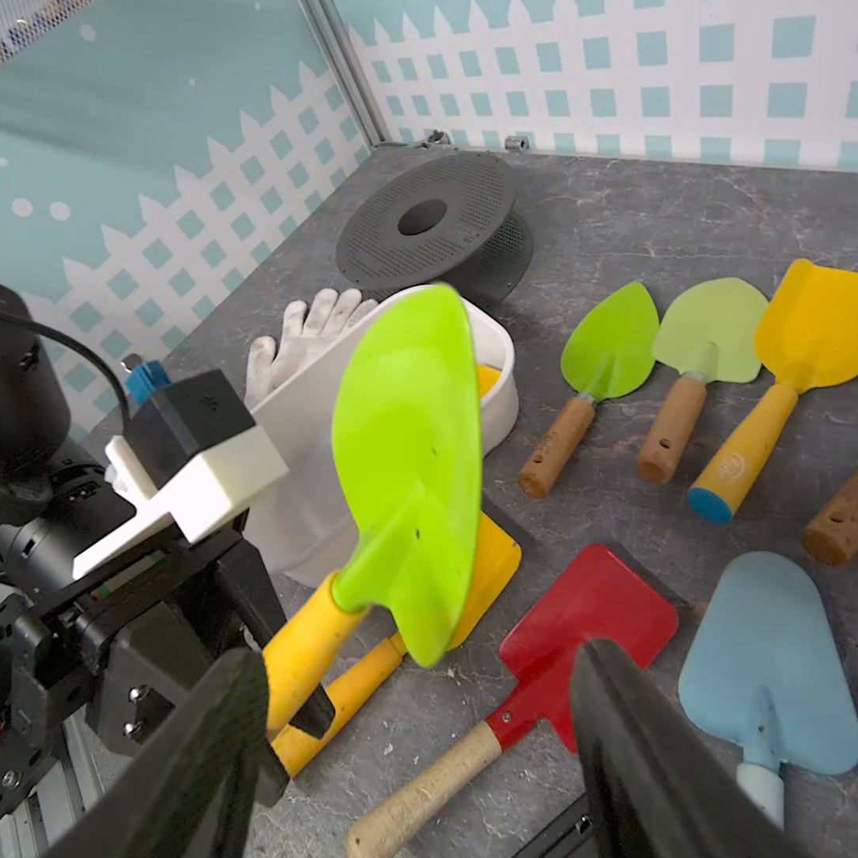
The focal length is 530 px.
Query: Figure out the distance from the fingertips to the blue trowel located at (763, 686).
Result: ~0.259 m
Query: Is the green leaf-bladed shovel located at (605, 358) left or right of the gripper, and by how much?
Result: 0.147 m to the right
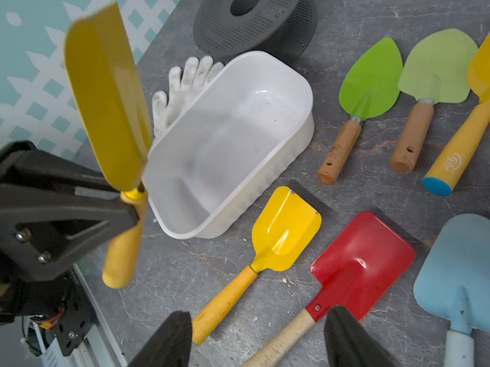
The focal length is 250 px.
Query: Figure out the distance from the fingertips to the green leaf-bladed shovel located at (368, 89).
Result: ~0.318 m
Query: Is the red shovel located at (368, 255) left or right of the gripper, and by how much?
Result: 0.114 m to the right
